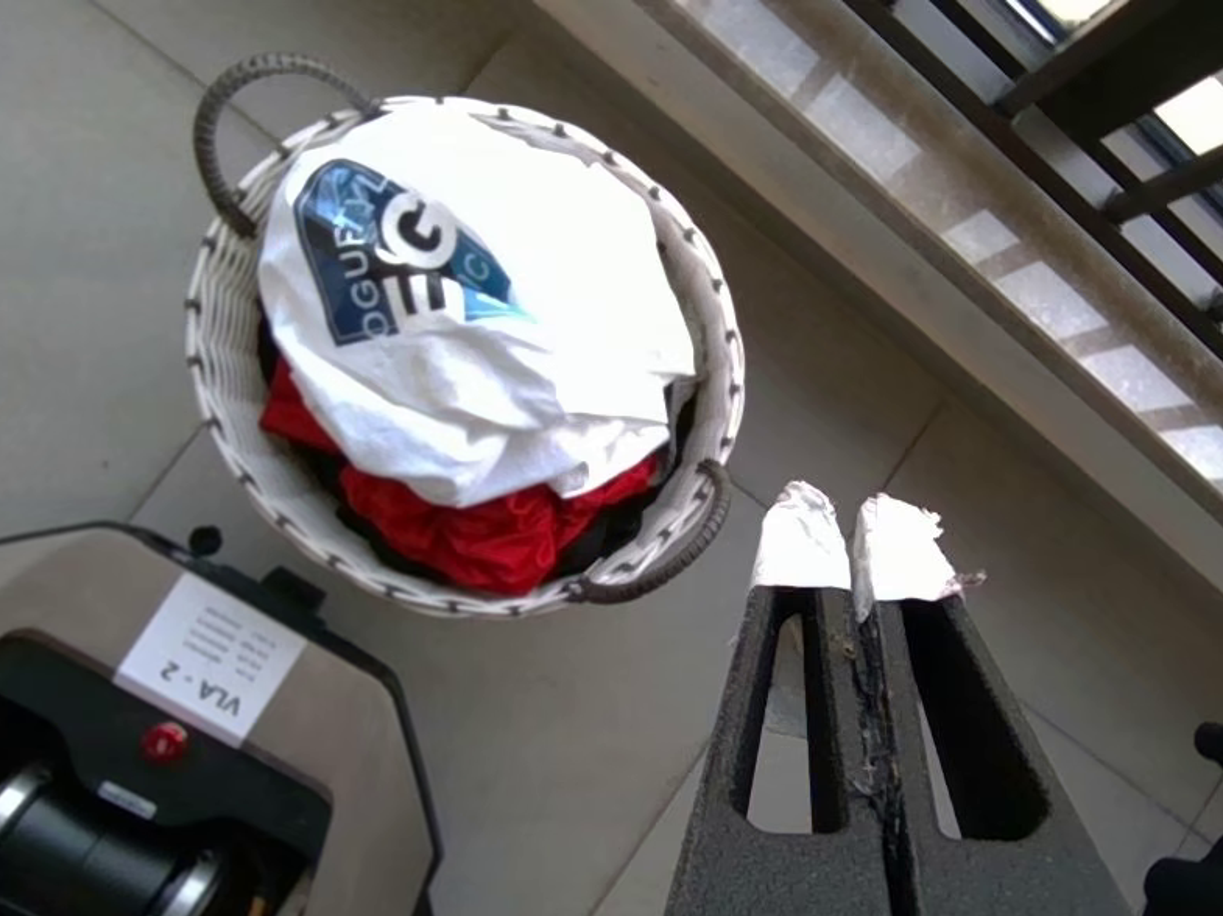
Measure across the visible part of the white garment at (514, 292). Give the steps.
Real size ≈ 28.4 cm
Edge pixels: (292, 364), (656, 247)
Size in the image = √((656 − 292)² + (364 − 247)²) = 382 px
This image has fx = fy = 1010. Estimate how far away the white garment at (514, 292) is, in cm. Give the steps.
Distance from the camera = focal length × real size / size in the image = 1010 × 28.4 / 382 = 75.1 cm
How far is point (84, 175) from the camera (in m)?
1.121
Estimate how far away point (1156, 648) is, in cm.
139.5
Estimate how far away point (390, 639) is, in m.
1.194
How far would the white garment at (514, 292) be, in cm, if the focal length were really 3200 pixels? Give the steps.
Distance from the camera = focal length × real size / size in the image = 3200 × 28.4 / 382 = 237.9 cm
